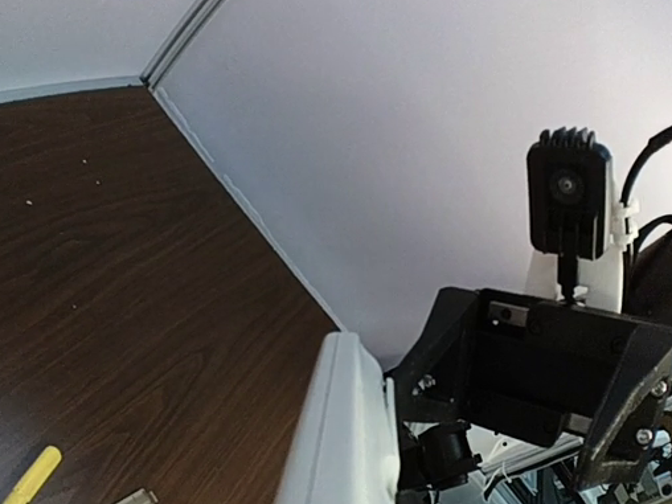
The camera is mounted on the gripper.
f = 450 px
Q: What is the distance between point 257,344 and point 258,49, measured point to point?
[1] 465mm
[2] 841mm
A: 1
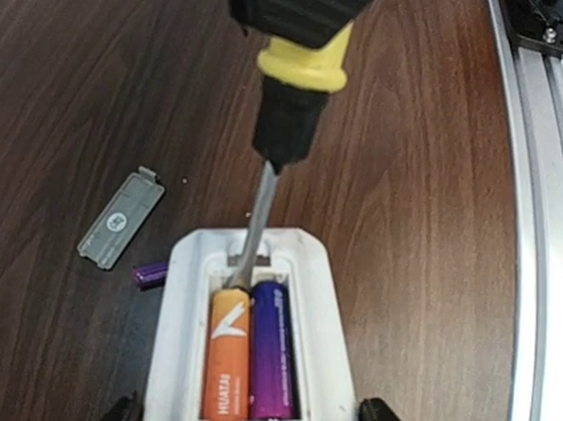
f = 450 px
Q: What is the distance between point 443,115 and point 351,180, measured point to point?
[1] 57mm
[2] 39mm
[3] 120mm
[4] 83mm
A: 4
